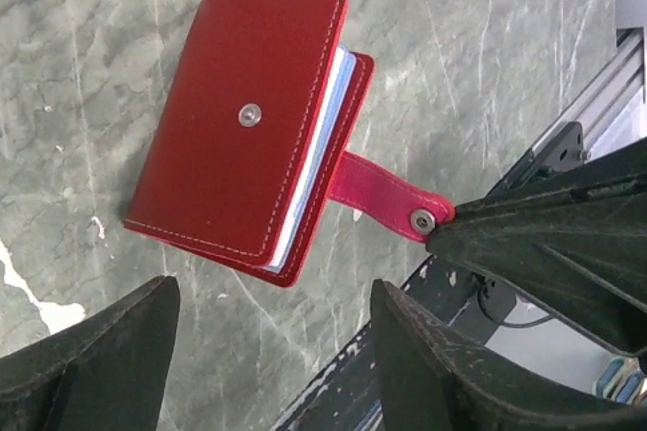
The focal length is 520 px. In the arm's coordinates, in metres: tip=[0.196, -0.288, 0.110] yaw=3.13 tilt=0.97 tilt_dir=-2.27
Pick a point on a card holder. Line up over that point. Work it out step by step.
Card holder: pixel (247, 156)
Spot straight below the gripper: (186, 254)
Offset right in the image ≈ 0.018 m
Offset up in the image ≈ 0.036 m
Image right, in the arm's axes = (cos(yaw), sin(yaw)) = (cos(3.13), sin(3.13)) = (-1.000, 0.012)
Image up, in the arm's axes = (-sin(yaw), cos(yaw)) = (-0.012, -1.000)
Move = offset right × image right + offset up × image up = 0.018 × (-1.000, 0.012) + 0.036 × (-0.012, -1.000) = (-0.018, -0.036) m
Target = tip + move = (0.196, -0.288) + (-0.018, -0.036) = (0.178, -0.324) m
Distance to move = √((-0.018)² + (-0.036)²) = 0.040 m
Lined up already (within 0.02 m)? 0.040 ≥ 0.02, so no
